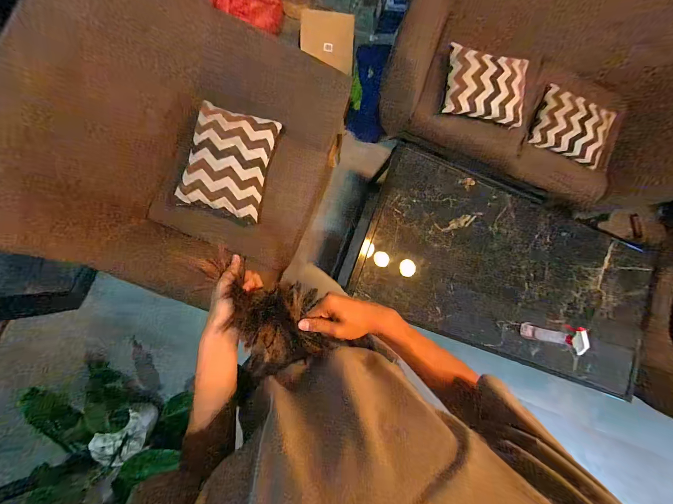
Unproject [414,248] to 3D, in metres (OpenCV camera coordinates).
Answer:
(0.303, -0.014, 1.132)

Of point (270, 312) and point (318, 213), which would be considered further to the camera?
point (318, 213)

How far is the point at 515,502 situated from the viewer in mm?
202

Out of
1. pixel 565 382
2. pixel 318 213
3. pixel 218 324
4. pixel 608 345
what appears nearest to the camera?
pixel 218 324

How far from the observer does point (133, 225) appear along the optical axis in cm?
86.5

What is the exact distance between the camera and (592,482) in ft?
0.756

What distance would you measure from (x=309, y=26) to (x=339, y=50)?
0.160 meters

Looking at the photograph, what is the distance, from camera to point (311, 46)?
1.342 meters

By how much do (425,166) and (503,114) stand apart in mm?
394

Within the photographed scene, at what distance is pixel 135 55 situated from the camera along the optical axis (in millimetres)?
761

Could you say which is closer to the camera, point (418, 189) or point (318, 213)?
point (418, 189)

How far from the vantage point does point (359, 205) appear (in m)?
1.553

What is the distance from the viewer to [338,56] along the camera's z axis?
4.468ft

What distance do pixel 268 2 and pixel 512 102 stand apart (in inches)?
45.84

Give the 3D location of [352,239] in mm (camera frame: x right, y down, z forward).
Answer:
(84, -65, 1549)

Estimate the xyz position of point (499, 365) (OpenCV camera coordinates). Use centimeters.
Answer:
(67.0, 46.9, 119.5)

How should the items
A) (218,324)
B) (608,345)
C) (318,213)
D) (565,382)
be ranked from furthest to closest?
(318,213), (565,382), (608,345), (218,324)

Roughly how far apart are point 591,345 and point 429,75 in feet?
3.776

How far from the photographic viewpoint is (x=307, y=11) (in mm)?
1264

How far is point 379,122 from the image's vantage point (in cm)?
147.7

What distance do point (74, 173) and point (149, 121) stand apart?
24.8 centimetres

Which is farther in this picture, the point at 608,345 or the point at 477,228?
the point at 477,228

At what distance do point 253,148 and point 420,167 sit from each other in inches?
24.69
